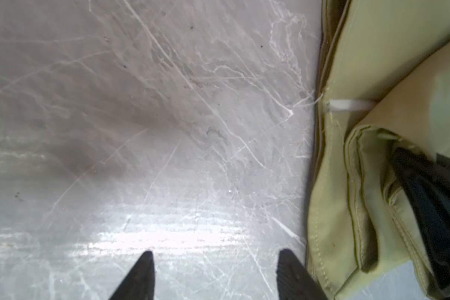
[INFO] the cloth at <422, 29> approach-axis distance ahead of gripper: 138 mm
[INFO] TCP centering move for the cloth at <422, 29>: right: 155 mm, up: 60 mm
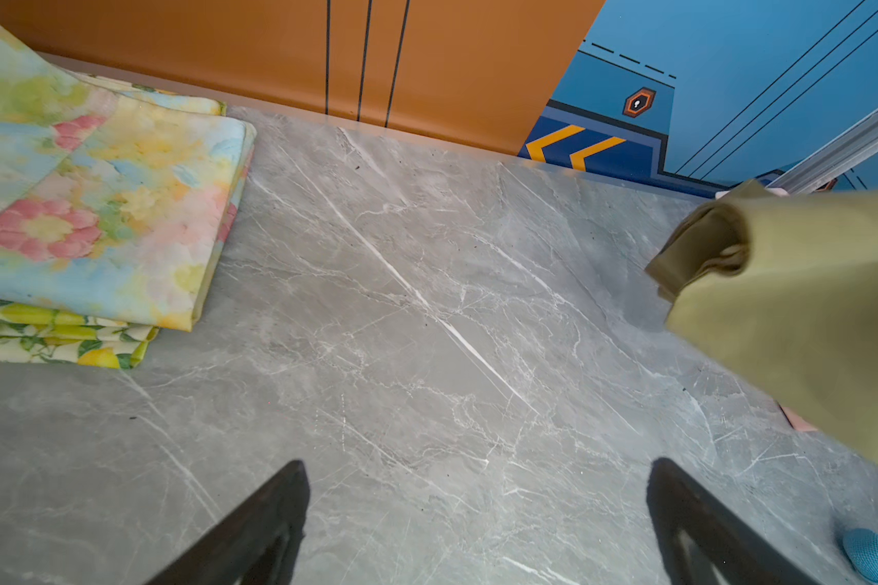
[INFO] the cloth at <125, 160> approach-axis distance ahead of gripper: 207 mm
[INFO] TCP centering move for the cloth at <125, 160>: left: 267 mm, up: 48 mm
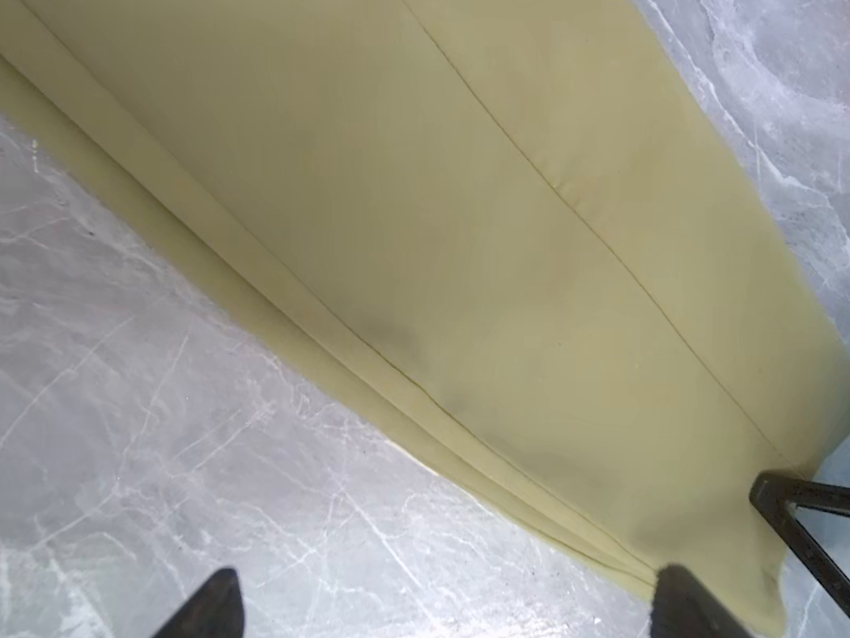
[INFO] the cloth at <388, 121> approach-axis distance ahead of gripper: 171 mm
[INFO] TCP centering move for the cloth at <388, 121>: left: 28 mm, up: 44 mm
